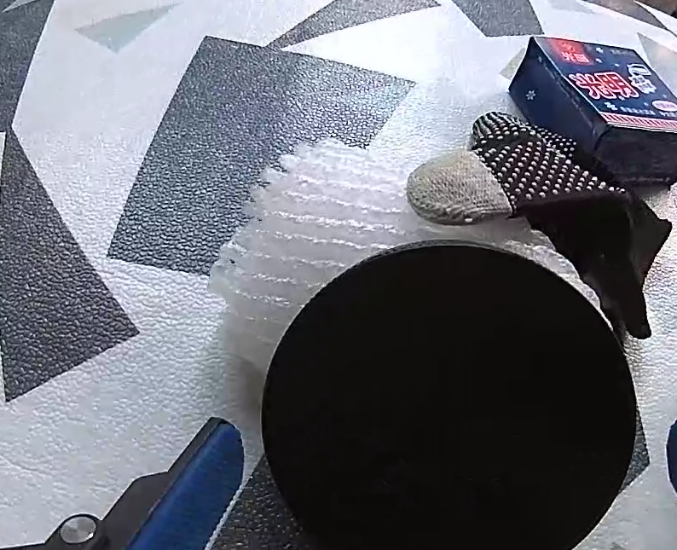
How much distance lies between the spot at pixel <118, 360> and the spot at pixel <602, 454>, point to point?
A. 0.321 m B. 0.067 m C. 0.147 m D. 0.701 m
C
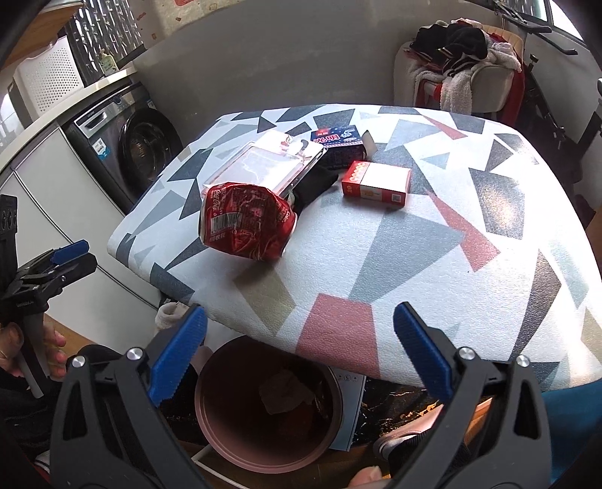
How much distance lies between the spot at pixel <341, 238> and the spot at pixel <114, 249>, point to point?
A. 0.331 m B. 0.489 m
B
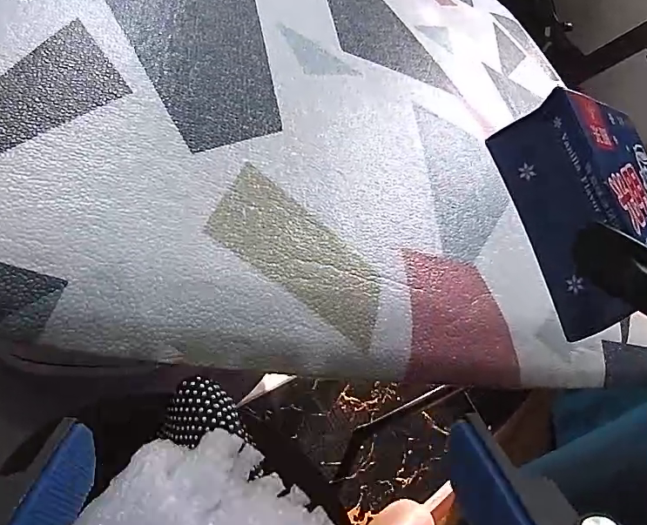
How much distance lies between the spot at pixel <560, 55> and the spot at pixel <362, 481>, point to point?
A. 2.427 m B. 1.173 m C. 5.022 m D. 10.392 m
B
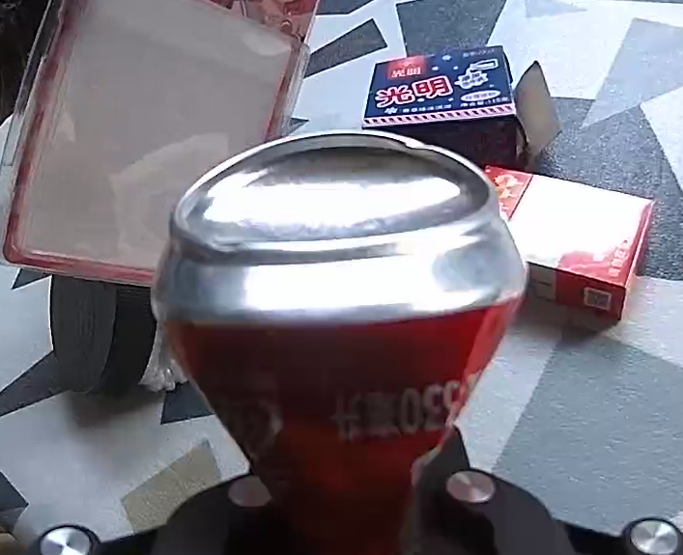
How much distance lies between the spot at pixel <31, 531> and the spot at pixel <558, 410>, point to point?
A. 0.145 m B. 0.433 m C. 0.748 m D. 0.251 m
D
